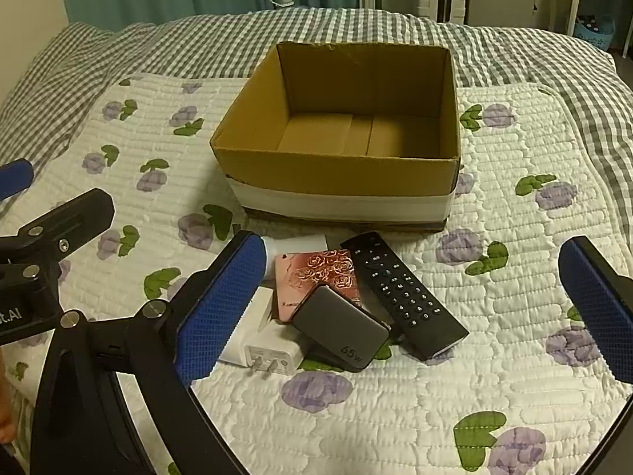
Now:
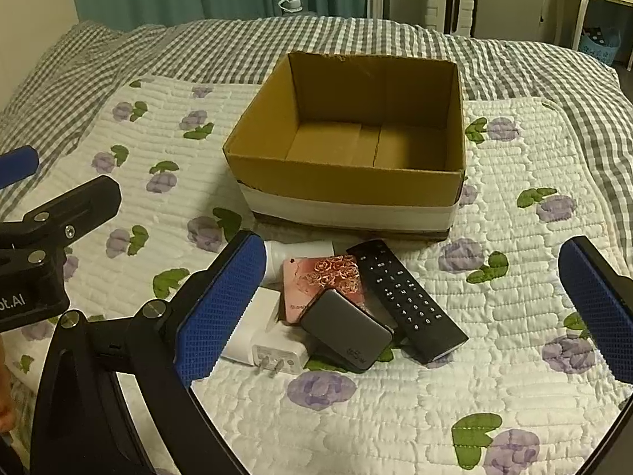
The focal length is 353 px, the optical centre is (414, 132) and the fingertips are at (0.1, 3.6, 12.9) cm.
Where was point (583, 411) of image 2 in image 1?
[590, 406]
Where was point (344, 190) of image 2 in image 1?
[333, 181]
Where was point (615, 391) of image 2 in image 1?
[622, 384]
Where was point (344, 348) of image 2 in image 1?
[338, 347]
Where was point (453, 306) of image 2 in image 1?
[452, 299]
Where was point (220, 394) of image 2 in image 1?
[212, 398]
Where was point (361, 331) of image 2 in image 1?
[356, 328]
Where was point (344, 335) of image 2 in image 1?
[338, 333]
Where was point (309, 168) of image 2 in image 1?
[299, 159]
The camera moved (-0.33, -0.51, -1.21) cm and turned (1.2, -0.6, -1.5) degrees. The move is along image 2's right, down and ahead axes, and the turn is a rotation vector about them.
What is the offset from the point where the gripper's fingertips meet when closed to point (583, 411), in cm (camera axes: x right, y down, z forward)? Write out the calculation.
In image 1: (590, 406)
Lens distortion: too large to triangulate
Depth by eye ≈ 18.7 cm
Right of the camera ≈ 13.3 cm
Down from the camera ≈ 21.9 cm
From the fingertips = (right, down, depth) - fingertips = (13.3, 21.9, 18.7) - (0.1, 3.6, 12.9) = (13.2, 18.3, 5.8) cm
Between the fingers? no
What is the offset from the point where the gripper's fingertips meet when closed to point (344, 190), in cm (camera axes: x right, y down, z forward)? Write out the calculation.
In image 1: (333, 181)
Lens distortion: small
Without the rotation = (333, 181) rotated by (-1.2, 0.6, 1.5) degrees = (335, 186)
Parallax in x = 335 - 344 = -9 px, too small to triangulate
Depth by eye ≈ 29.8 cm
Right of the camera = (x - centre x) * depth / focal length = (344 - 414) * 29.8 / 353 = -5.9 cm
Down from the camera = (y - centre y) * depth / focal length = (190 - 132) * 29.8 / 353 = 4.9 cm
From the fingertips = (right, down, depth) - fingertips = (-5.9, 4.9, 29.8) - (0.1, 3.6, 12.9) = (-6.0, 1.3, 16.9) cm
Between the fingers? no
